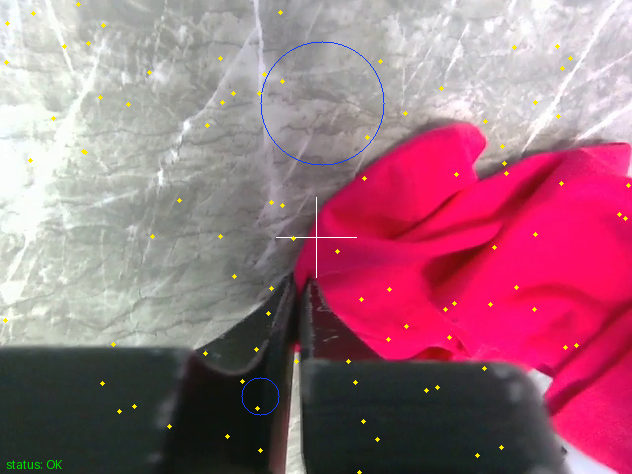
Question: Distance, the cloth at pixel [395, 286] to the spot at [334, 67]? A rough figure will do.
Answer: Approximately 9 centimeters.

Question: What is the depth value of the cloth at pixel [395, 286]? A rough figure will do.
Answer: Approximately 16 centimeters.

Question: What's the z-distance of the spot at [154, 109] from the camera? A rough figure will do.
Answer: Approximately 10 centimeters.

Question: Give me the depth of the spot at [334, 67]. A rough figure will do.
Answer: Approximately 11 centimeters.

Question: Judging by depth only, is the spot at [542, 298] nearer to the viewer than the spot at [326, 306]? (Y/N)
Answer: N.

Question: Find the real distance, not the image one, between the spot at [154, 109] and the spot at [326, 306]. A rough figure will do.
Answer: Approximately 7 centimeters.

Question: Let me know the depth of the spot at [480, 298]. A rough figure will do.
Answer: Approximately 16 centimeters.

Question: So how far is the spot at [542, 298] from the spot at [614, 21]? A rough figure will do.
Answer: Approximately 11 centimeters.

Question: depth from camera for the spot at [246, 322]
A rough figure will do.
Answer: Approximately 10 centimeters.

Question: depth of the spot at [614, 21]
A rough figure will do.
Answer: Approximately 15 centimeters.

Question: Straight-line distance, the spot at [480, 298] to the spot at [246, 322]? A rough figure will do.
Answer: Approximately 10 centimeters.

